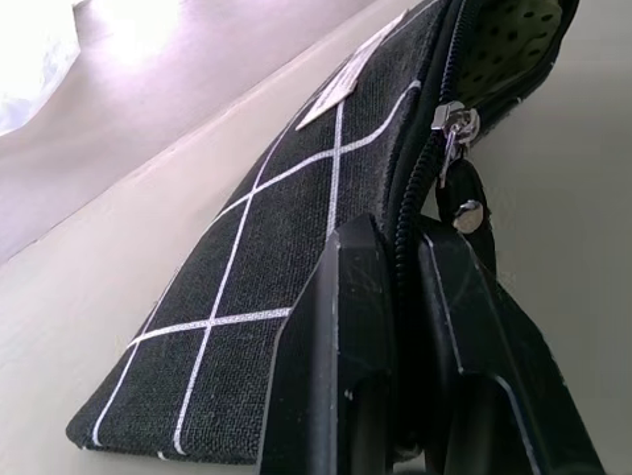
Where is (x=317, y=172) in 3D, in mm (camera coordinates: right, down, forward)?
(1, -17, 138)

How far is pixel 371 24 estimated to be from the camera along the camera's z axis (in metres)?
0.29

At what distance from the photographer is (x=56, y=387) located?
0.502ft

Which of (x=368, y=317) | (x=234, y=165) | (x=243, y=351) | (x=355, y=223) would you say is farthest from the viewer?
(x=234, y=165)

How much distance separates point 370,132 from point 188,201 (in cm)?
10.4

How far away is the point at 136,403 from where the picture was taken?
0.444 ft

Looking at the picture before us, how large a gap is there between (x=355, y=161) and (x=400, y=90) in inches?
0.78

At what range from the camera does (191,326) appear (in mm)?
138

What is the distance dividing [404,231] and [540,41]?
0.10 metres

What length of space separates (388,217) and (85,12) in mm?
398

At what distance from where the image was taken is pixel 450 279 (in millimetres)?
70

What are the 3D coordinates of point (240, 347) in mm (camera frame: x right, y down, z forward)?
(-17, 26, 124)

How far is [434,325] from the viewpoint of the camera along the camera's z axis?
0.218 ft

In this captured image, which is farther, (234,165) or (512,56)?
(234,165)

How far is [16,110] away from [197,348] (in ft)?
0.68

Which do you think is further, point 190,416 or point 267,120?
point 267,120

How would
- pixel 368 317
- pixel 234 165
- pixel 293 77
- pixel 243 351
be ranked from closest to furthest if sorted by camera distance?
pixel 368 317 < pixel 243 351 < pixel 234 165 < pixel 293 77

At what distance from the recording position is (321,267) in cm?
7.6

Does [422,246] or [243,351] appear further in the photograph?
[243,351]

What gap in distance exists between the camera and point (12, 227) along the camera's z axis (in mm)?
212

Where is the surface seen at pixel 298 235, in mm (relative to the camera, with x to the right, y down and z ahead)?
(-4, -1, 129)

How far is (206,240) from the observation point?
161 millimetres

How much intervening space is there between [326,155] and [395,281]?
0.225ft
